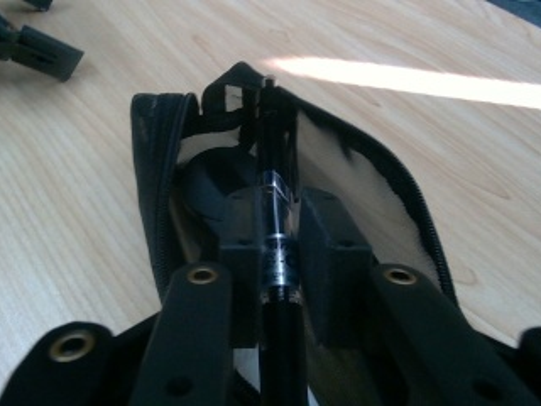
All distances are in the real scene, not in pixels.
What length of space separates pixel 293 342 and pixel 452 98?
0.810 feet

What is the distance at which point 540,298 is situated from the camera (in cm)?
19.5

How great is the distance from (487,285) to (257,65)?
205mm

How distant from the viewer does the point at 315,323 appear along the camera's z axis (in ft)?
0.281

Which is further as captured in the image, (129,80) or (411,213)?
(129,80)

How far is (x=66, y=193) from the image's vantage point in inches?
7.86

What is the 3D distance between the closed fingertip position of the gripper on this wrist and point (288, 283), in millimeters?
23

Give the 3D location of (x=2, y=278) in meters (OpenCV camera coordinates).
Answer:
(-0.132, 0.037, 0.171)

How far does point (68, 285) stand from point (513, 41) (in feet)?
1.238

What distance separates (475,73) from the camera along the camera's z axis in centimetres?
29.1

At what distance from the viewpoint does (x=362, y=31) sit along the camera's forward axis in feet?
1.015

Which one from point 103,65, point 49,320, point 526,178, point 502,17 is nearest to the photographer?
point 49,320

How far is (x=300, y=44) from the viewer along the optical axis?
0.959ft

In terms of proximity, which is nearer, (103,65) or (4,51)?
(4,51)

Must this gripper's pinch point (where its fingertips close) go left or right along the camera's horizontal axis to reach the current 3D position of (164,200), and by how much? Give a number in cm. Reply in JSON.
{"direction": "left", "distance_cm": 2.9}

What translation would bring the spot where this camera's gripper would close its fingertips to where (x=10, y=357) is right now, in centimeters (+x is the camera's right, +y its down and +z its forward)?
(-11.5, 6.2, 4.1)

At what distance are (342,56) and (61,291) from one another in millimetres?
251

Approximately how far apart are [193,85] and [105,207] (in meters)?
0.110

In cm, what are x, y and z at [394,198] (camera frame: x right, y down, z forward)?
(4.3, -0.2, 13.2)

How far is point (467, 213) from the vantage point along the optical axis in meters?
0.219

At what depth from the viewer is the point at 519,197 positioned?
0.755 feet

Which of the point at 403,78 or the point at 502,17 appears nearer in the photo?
the point at 403,78

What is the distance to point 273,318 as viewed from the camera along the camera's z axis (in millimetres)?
91

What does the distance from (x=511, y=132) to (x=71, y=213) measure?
0.284m

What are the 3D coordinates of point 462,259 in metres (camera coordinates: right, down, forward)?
(0.102, 0.030, 0.203)

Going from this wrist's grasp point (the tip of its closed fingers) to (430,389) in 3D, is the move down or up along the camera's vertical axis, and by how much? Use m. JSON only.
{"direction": "down", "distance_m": 0.019}

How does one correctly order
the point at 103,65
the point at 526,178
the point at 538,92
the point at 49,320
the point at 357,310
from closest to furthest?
the point at 357,310 → the point at 49,320 → the point at 526,178 → the point at 103,65 → the point at 538,92
